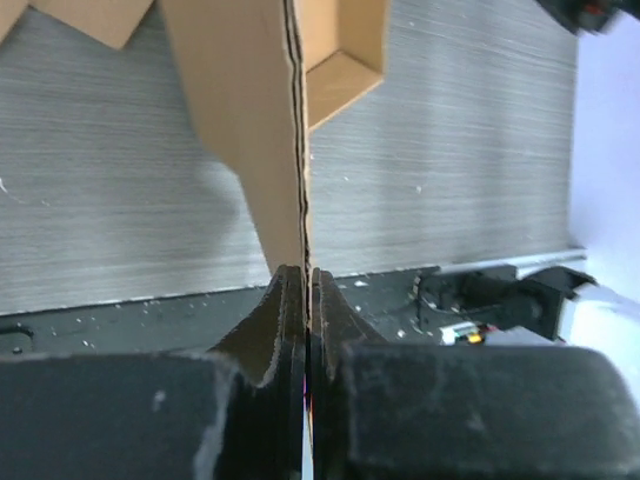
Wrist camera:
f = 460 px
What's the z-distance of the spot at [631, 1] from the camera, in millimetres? 362
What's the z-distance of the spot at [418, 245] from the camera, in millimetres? 570
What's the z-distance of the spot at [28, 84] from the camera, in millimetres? 329
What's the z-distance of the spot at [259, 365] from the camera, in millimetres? 75
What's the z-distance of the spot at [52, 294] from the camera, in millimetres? 353
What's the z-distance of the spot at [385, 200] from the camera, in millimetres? 533
